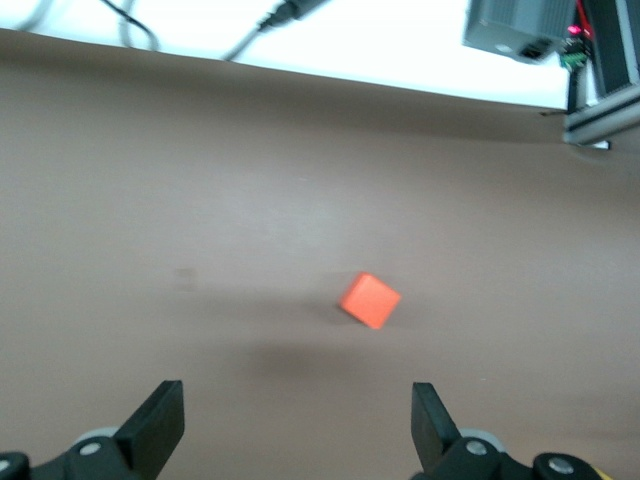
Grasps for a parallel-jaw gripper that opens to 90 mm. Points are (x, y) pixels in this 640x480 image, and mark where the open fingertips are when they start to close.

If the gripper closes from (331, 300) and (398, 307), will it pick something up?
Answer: Yes

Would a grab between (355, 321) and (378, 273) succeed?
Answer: Yes

